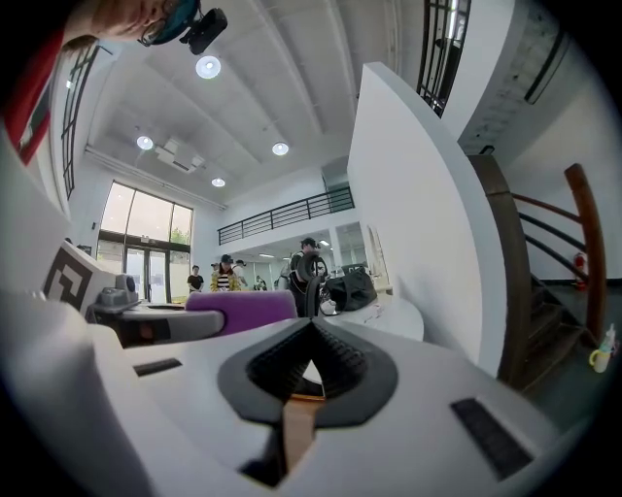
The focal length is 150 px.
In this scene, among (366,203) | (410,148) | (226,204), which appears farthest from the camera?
(226,204)

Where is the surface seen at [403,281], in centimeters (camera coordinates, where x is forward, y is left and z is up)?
(94.0, -66.1, -24.9)

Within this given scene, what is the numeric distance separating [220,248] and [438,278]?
6543 mm

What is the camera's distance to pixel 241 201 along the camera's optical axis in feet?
17.95

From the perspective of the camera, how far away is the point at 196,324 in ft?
0.36

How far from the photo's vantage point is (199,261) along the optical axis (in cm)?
466.9

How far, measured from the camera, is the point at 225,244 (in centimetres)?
536.5

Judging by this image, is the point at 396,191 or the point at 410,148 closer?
the point at 410,148

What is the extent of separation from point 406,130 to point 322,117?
4913 mm

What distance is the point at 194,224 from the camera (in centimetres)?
468.6

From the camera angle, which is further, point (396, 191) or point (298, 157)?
point (298, 157)

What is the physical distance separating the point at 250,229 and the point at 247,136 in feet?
10.48

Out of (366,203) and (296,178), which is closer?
(366,203)

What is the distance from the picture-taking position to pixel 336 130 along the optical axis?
4219mm

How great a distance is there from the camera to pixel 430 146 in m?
0.33

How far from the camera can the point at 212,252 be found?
5.21 meters

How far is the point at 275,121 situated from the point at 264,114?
0.44 m

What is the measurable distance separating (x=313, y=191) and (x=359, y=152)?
3235 mm

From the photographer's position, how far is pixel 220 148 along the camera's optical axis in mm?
3928

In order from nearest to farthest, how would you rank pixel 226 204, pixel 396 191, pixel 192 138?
pixel 396 191, pixel 192 138, pixel 226 204

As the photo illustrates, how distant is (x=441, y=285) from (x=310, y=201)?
14.764 ft

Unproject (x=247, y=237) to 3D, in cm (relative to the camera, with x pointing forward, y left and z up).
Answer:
(510.7, 234.3, 33.3)

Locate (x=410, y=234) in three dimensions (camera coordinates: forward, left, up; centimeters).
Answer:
(70.2, -53.2, 6.5)
